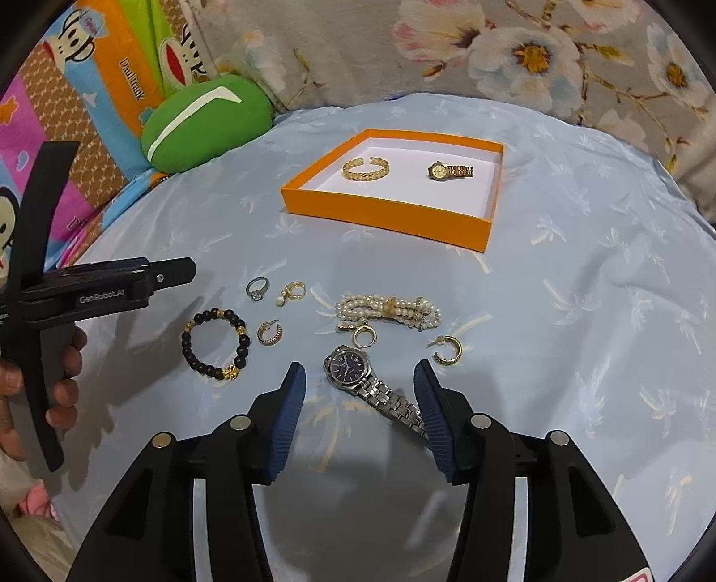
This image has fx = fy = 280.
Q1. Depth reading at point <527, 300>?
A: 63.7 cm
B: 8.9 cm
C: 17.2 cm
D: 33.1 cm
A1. C

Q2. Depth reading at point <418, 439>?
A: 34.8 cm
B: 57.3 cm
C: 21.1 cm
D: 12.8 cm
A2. D

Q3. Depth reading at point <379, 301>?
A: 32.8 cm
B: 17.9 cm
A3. B

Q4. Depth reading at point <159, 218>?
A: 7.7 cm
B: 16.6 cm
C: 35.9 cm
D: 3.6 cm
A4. C

